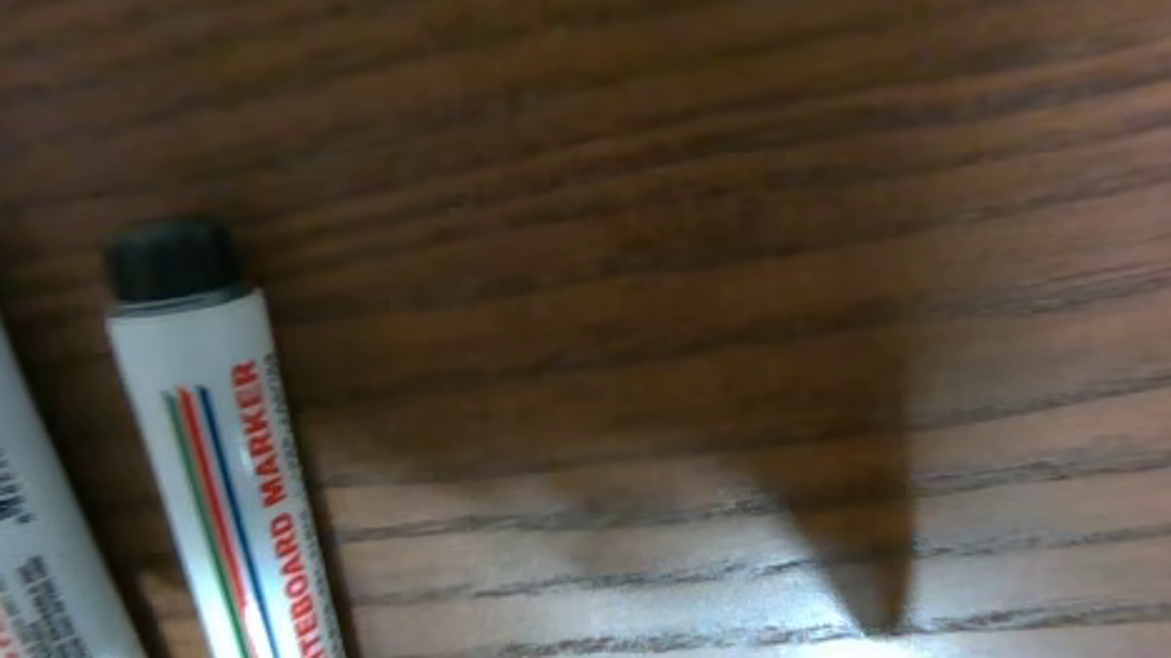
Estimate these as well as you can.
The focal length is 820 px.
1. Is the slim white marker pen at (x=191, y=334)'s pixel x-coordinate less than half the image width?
yes
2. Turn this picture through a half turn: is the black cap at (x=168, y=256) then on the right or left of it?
right
